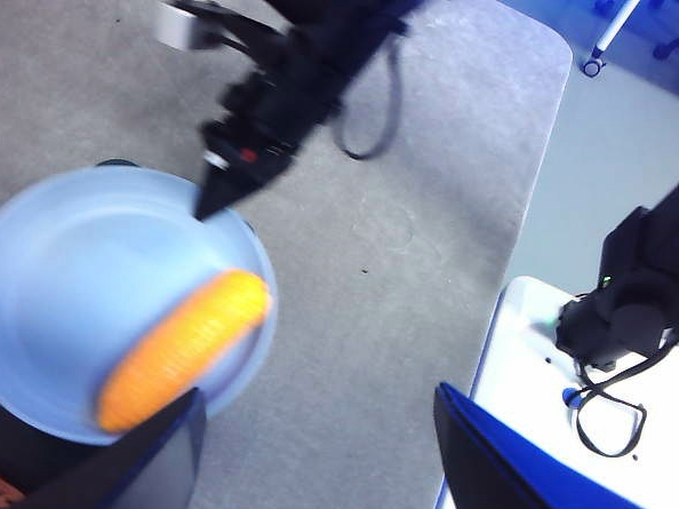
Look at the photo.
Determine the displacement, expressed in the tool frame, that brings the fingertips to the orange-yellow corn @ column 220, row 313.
7.5 cm left, 8.7 cm down, 23.6 cm forward.
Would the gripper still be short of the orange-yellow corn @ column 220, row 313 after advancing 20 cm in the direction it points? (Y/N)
Y.
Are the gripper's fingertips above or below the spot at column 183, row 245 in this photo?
Below.
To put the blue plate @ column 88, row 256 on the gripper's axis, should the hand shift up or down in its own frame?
Down.
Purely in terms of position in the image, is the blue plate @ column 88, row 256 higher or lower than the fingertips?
Higher.
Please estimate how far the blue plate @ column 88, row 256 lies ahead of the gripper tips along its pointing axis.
~26.2 cm.
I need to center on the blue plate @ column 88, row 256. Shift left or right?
Left.
